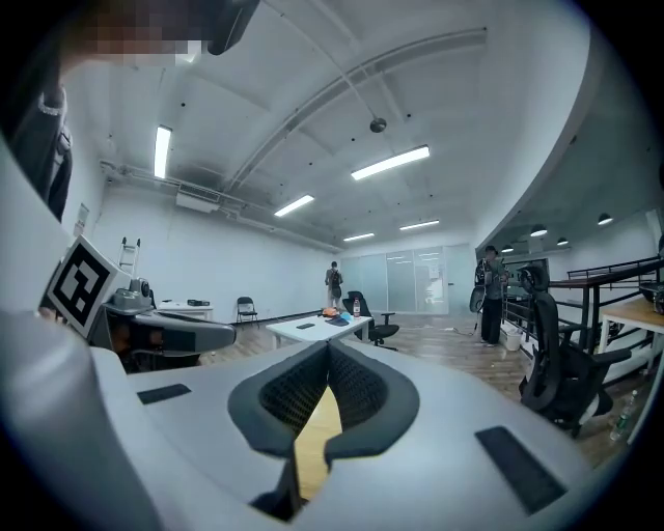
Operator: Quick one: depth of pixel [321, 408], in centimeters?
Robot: 40.6
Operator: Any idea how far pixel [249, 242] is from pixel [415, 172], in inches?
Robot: 193.4
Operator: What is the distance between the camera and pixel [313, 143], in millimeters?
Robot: 2519
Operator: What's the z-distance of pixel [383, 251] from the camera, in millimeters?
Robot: 6294
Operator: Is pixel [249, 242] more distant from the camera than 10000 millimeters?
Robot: nope
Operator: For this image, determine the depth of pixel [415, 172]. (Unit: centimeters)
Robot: 326.6
